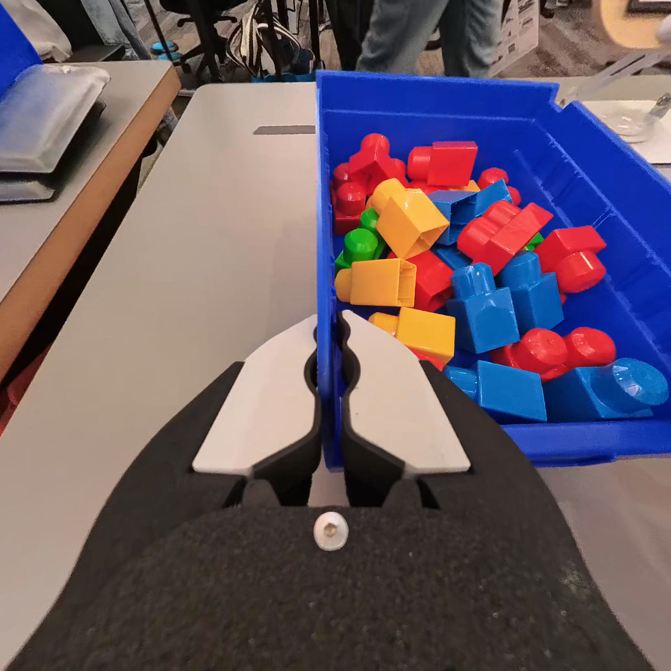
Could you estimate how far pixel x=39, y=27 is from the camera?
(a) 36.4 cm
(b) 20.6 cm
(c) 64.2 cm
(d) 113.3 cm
(c)

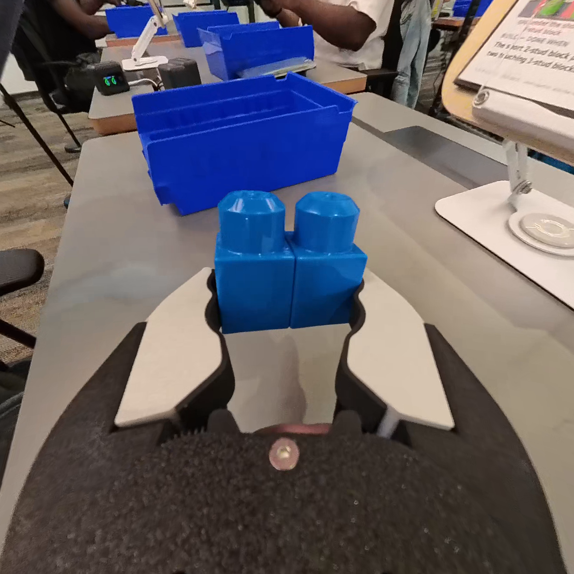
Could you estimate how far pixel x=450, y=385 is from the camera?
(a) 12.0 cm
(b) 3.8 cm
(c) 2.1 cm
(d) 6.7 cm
(d)

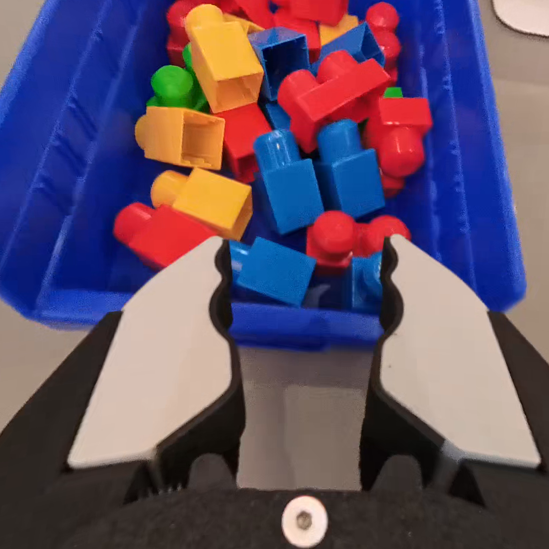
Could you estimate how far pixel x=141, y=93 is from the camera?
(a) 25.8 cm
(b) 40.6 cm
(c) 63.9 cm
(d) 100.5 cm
(a)

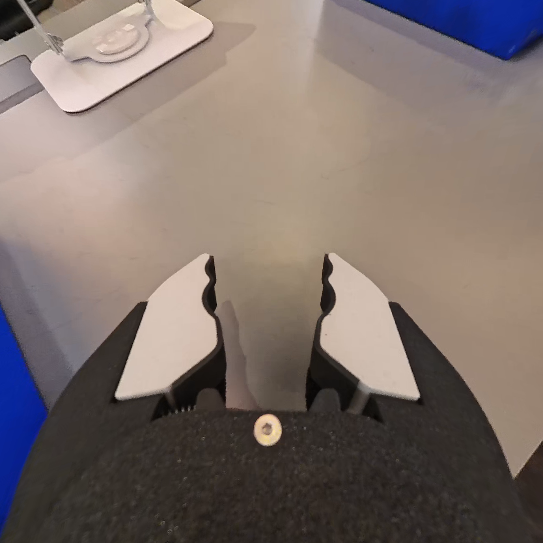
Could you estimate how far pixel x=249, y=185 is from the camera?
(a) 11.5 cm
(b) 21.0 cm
(b)

